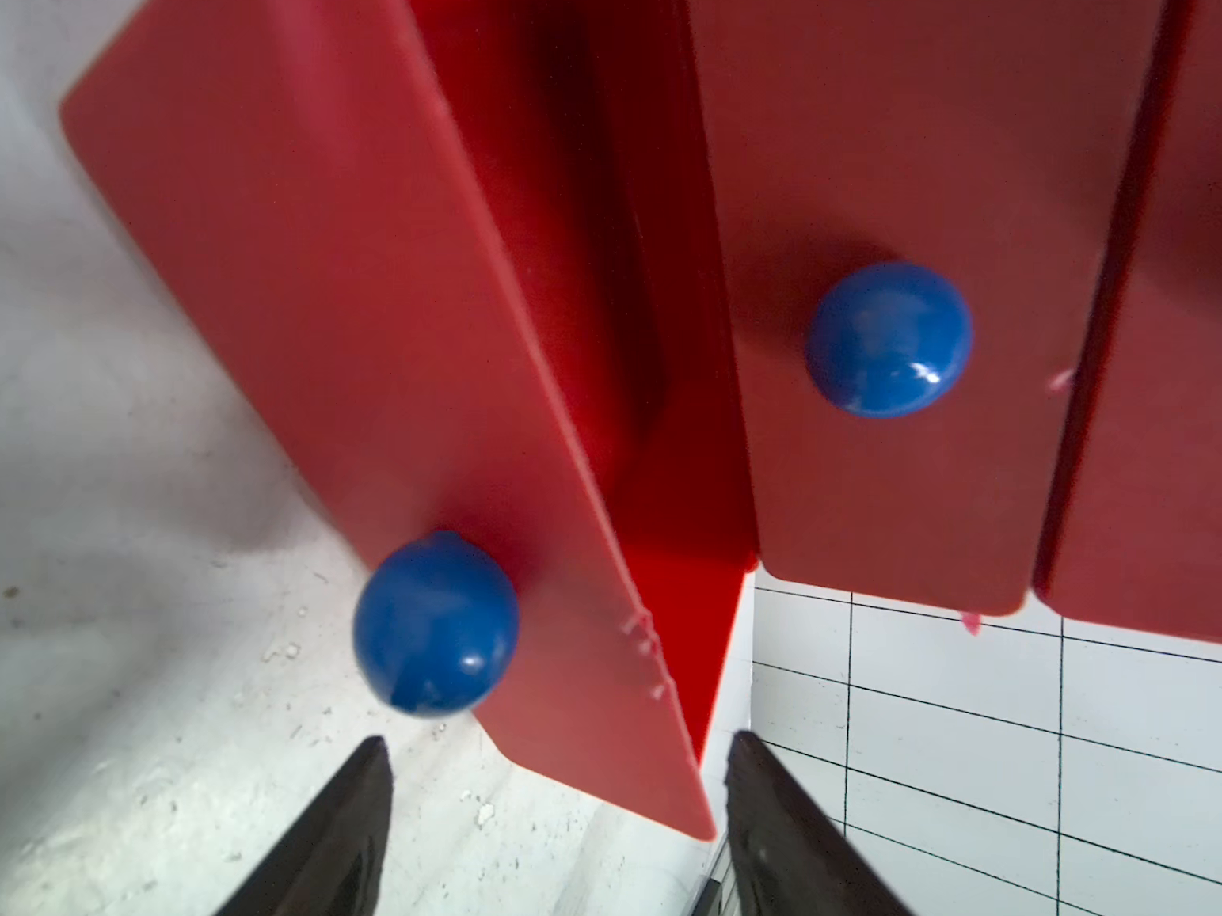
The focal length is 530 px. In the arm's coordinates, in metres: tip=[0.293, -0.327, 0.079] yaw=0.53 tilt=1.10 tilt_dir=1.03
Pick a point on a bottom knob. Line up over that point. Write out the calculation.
Bottom knob: at (436, 625)
Going straight down, the gripper lands at: (312, 676)
Error right in the image ≈ -0.012 m, ignoring height (the point only appears right of the landing spot because of the viewpoint)
Error up in the image ≈ 0.022 m
Image right, in the arm's axes = (cos(yaw), sin(yaw)) = (cos(0.53), sin(0.53)) = (0.863, 0.506)
Image up, in the arm's axes = (-sin(yaw), cos(yaw)) = (-0.506, 0.863)
Move = error right × image right + error up × image up = -0.012 × (0.863, 0.506) + 0.022 × (-0.506, 0.863) = (-0.021, 0.013) m
Goal = tip + move = (0.293, -0.327) + (-0.021, 0.013) = (0.272, -0.314) m
Distance to move = √((-0.021)² + 0.013²) = 0.025 m
Lined up before moving (within 0.02 m)? 0.025 ≥ 0.02, so no
